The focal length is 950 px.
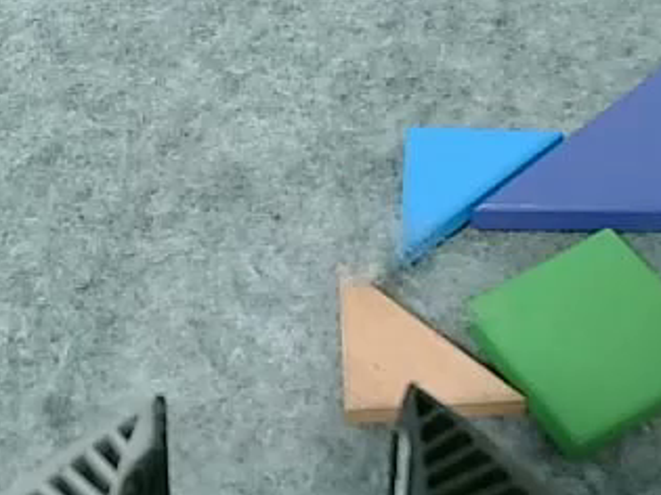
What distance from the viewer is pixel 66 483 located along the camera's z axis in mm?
106

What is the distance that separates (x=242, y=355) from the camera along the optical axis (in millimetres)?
181

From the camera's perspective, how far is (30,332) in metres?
0.182

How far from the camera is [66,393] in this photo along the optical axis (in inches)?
6.95

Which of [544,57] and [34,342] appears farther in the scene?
[544,57]

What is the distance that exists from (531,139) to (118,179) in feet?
0.288

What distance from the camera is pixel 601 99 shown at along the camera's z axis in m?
0.215

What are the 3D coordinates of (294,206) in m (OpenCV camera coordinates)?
(-0.007, -0.009, 0.199)

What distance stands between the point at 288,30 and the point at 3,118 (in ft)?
0.227

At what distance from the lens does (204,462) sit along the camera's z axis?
0.171 m

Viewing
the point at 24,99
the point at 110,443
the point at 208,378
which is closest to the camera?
the point at 110,443

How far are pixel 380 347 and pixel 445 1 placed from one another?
0.310ft

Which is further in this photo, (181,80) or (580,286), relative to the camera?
(181,80)

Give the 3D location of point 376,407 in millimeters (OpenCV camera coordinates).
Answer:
(8, 29, 174)

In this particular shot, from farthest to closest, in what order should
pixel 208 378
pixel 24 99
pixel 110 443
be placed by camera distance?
1. pixel 24 99
2. pixel 208 378
3. pixel 110 443

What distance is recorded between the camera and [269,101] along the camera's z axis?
8.42 inches

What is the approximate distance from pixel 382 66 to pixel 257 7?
0.115ft

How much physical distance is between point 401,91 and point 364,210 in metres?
0.034

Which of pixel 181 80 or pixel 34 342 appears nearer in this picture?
pixel 34 342

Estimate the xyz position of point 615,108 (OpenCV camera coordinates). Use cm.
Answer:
(6.0, -3.0, 20.9)

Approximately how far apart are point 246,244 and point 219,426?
39 mm

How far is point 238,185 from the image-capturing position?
20.1cm

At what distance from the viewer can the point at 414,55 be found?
0.729 feet
